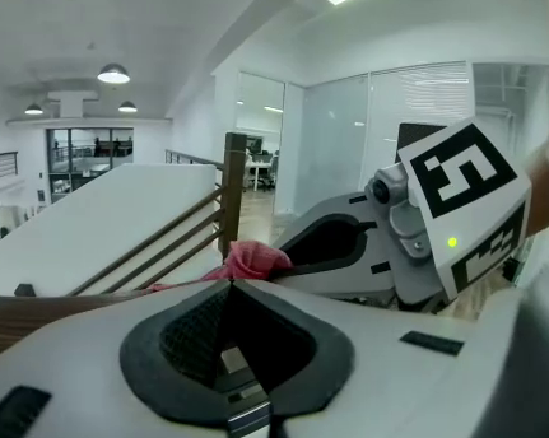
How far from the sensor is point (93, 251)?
4.104 ft

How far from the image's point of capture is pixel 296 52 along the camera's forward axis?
2.720m

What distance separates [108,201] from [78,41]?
14.322 ft

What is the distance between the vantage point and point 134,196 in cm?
134.3

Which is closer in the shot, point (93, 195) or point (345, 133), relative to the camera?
point (93, 195)

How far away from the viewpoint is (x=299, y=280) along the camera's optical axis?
15.9cm

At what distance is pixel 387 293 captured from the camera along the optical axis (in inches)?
4.95

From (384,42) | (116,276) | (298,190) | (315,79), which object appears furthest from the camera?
(298,190)

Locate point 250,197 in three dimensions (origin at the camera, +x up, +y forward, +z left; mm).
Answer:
(516, 4764, 590)

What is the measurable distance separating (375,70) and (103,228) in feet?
12.206

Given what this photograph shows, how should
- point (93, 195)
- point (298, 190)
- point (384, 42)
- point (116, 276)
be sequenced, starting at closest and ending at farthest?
1. point (93, 195)
2. point (116, 276)
3. point (384, 42)
4. point (298, 190)

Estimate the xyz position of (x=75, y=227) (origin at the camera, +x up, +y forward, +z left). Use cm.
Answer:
(-14.4, 111.0, 163.4)

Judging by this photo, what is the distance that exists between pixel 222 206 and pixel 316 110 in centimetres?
258.7

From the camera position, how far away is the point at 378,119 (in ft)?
7.773

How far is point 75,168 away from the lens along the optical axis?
15.650 ft

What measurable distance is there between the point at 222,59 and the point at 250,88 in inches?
42.22

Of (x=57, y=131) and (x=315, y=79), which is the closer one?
(x=315, y=79)

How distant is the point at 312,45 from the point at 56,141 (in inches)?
351.14

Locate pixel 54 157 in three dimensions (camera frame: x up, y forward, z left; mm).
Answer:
(2023, 4084, 8145)

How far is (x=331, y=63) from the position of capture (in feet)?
8.502

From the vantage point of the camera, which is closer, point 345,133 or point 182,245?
point 182,245

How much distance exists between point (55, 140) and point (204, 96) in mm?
7037

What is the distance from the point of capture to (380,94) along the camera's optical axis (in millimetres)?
2246
